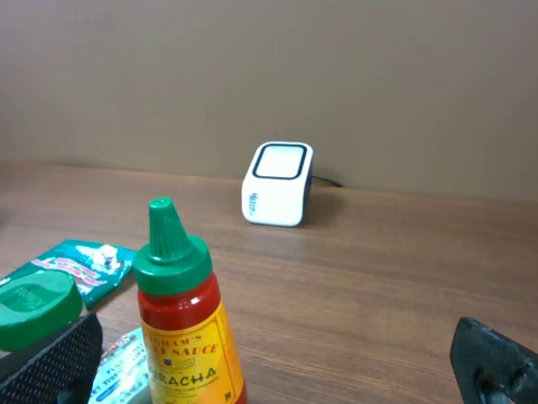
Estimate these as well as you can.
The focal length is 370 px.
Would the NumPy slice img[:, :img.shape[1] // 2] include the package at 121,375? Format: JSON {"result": "yes"}
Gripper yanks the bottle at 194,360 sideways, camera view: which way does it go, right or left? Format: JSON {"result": "right"}
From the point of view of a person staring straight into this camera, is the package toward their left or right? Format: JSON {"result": "right"}
